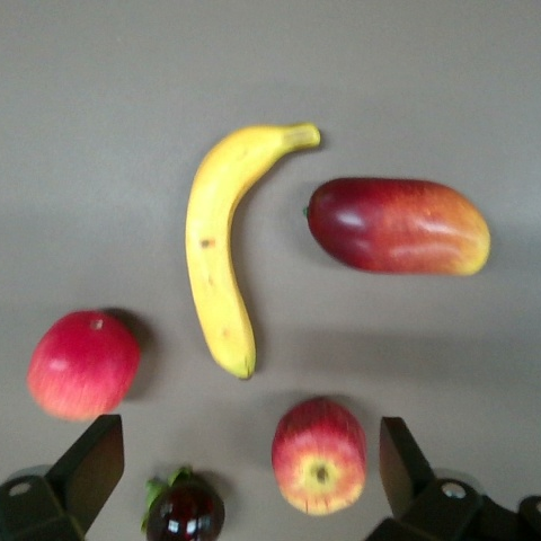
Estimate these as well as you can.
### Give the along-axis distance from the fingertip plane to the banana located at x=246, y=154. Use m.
It's 0.149 meters.

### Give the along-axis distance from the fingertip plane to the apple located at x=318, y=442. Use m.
It's 0.121 meters.

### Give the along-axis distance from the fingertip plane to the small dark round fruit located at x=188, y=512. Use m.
It's 0.151 meters.

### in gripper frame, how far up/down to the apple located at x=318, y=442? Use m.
The TCP, moving up or down in the gripper's frame to center on the apple located at x=318, y=442, needs to go 0.060 meters down.

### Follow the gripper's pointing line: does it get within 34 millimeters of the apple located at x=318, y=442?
No.

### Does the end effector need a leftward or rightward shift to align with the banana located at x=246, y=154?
It's left for the banana located at x=246, y=154.

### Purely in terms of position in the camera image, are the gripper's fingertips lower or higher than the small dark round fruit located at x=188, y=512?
In the camera image, the gripper's fingertips appear higher than the small dark round fruit located at x=188, y=512.

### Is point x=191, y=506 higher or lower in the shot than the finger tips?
Point x=191, y=506 is lower in the shot.

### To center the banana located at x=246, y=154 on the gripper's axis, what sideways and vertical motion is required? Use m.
Move the gripper 0.012 meters left and 0.133 meters up.

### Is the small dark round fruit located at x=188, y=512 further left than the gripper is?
Yes.

